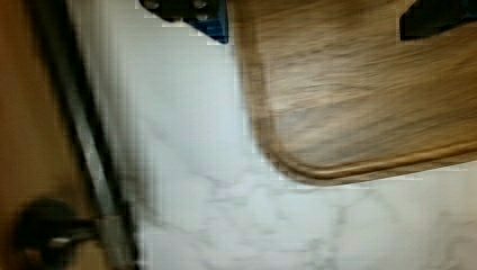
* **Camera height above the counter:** 27cm
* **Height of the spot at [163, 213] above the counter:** 0cm
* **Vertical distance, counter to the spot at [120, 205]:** 9cm
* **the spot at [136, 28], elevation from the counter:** 0cm
